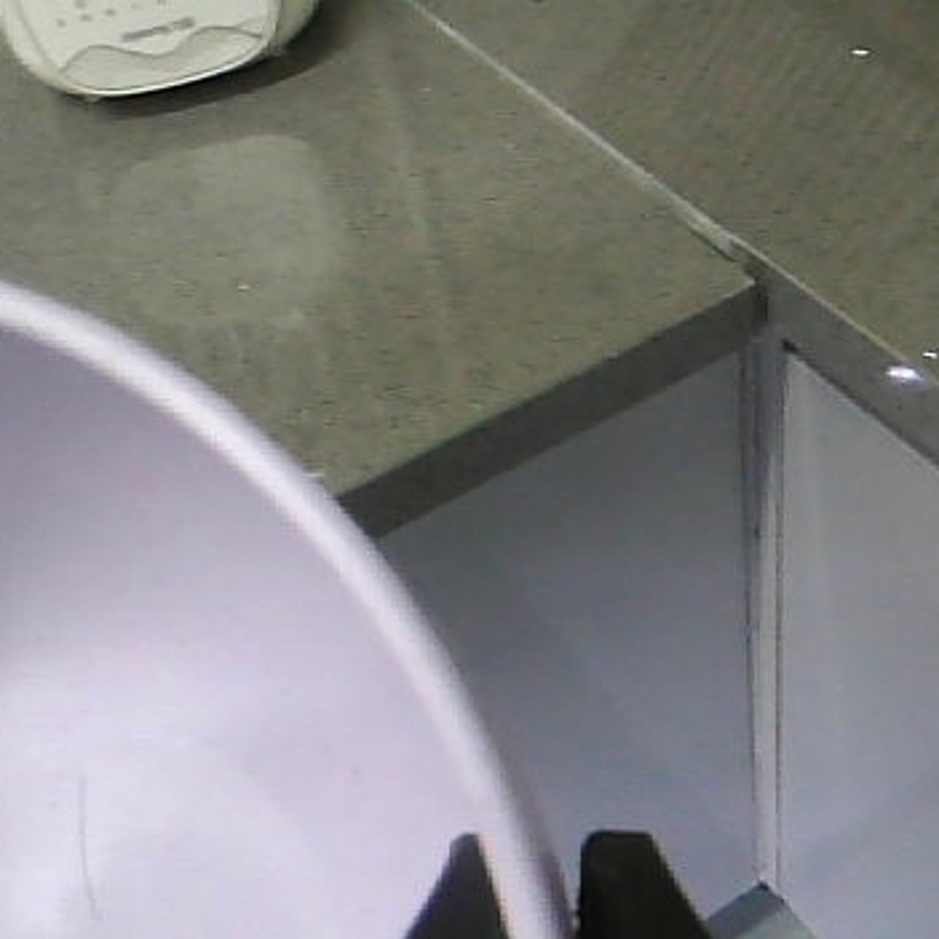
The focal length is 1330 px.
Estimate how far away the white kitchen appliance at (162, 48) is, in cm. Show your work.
Physical span ≈ 15.8 cm
Edge pixels: (14, 48), (279, 48)
Span in the image = 279 - 14 = 265 px
Distance from the camera = focal length * physical span / span in the image = 1330 * 15.8 / 265 = 79.3 cm
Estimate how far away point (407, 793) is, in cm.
14.4
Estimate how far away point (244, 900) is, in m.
0.157
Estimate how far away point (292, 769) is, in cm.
15.4
